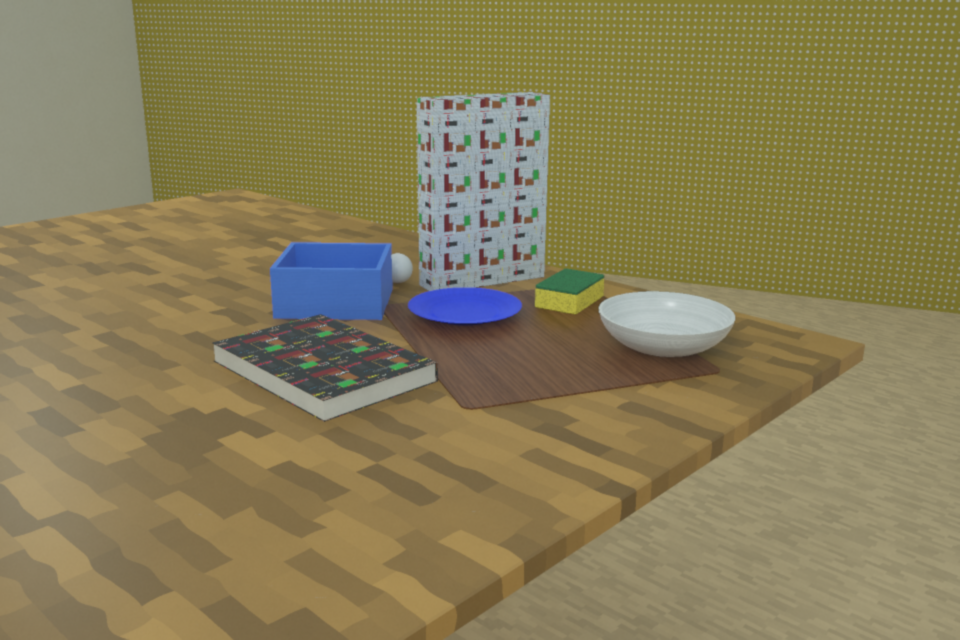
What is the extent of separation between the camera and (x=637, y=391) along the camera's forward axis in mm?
1141

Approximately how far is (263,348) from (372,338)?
0.462ft

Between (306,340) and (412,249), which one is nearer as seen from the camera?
(306,340)

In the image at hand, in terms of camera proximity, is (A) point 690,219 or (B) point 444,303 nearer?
(B) point 444,303

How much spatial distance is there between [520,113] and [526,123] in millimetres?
20

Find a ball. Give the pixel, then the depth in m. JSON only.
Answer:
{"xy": [401, 268], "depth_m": 1.531}

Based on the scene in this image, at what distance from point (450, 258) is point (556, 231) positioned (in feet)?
10.202

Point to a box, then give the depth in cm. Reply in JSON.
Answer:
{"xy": [482, 188], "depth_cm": 149.0}

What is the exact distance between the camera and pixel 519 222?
1542 mm

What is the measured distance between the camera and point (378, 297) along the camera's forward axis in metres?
1.373

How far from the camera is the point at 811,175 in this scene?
159.52 inches

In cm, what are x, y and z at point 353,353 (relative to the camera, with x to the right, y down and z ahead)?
(-16.0, 4.2, 118.2)

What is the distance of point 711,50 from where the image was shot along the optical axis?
4.046 m

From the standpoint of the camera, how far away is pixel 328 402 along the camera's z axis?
1.054m

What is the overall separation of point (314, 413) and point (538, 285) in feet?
1.566

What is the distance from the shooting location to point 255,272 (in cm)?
161.2

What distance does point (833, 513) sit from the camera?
96.43 inches

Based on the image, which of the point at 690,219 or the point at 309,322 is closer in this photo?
the point at 309,322

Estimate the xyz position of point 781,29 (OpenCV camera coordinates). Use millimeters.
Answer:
(1265, -1219, 3919)
